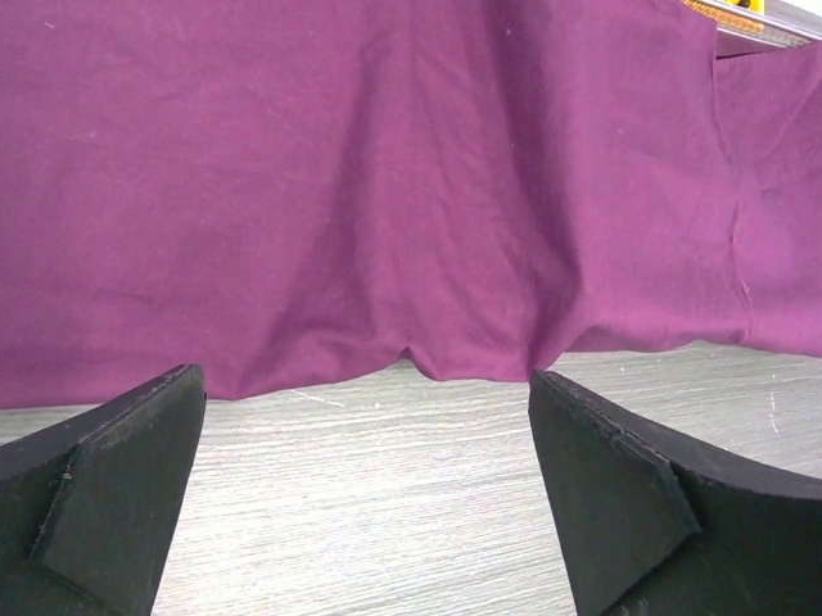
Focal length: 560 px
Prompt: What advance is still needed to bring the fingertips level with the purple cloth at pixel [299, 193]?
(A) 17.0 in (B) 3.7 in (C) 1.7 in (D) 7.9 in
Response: (D)

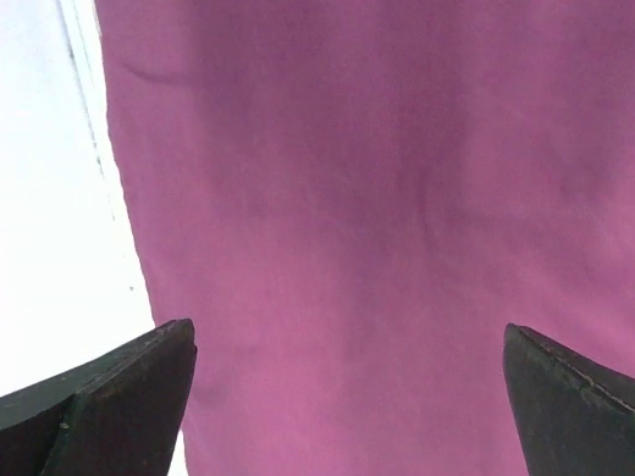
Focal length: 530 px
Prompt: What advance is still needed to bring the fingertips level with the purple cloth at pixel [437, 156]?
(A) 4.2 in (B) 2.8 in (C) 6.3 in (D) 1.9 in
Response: (B)

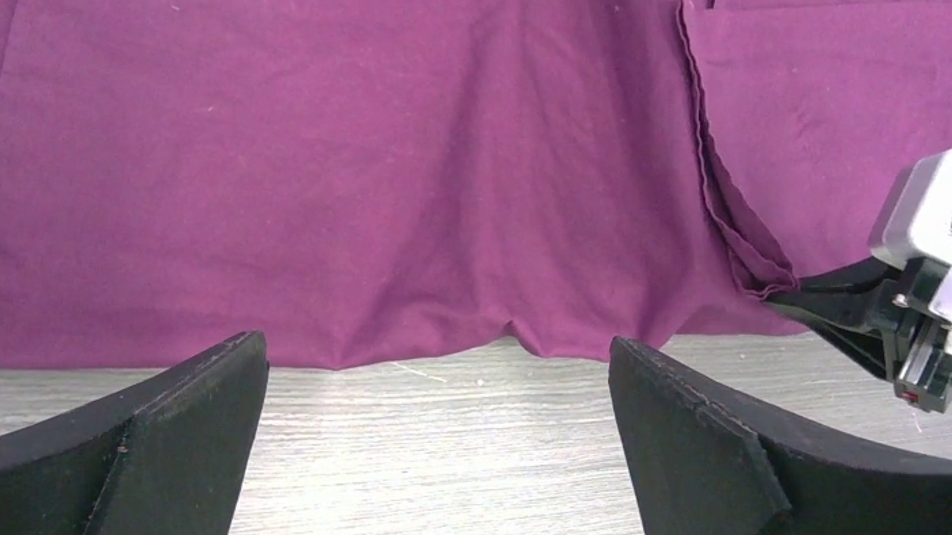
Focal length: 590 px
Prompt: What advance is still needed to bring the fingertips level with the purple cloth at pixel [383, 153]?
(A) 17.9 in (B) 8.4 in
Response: (B)

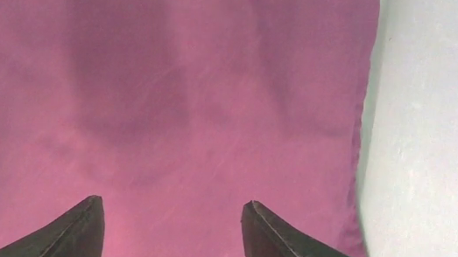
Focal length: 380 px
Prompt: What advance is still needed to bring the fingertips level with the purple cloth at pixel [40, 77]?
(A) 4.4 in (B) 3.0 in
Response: (B)

